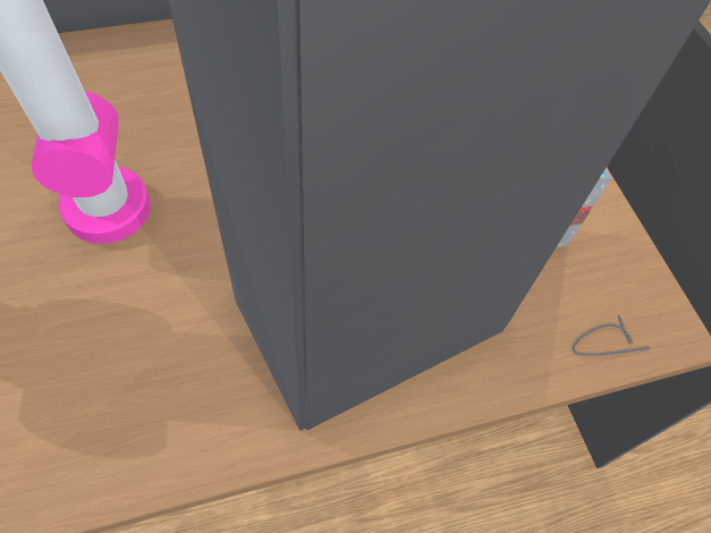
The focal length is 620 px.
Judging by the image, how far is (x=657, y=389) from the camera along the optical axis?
4.279ft

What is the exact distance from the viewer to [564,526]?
153.5cm

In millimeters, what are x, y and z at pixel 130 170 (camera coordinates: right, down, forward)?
(-351, -150, 969)

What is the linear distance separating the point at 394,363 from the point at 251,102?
0.46m

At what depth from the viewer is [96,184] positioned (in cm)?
83.1

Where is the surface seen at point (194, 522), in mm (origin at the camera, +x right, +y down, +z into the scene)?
(-387, 615, 1487)

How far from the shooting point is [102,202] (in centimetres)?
89.2

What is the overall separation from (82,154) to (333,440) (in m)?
0.48

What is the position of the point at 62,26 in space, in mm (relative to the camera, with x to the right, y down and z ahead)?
(-544, -446, 1155)

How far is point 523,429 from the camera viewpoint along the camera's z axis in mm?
1656

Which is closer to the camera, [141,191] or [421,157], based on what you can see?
[421,157]

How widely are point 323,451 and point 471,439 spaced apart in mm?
932

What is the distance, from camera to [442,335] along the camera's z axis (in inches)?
30.11

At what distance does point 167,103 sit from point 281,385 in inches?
22.83

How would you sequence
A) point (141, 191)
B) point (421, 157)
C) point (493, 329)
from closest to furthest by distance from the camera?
point (421, 157) < point (493, 329) < point (141, 191)

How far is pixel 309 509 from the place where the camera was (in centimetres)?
151.8

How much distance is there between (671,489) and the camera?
1.60m

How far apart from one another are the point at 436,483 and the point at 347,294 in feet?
3.89

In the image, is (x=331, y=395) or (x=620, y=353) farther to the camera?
(x=620, y=353)

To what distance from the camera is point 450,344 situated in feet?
2.68

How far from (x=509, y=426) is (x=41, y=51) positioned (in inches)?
55.27

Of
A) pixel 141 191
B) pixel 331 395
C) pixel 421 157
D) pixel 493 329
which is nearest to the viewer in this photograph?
pixel 421 157
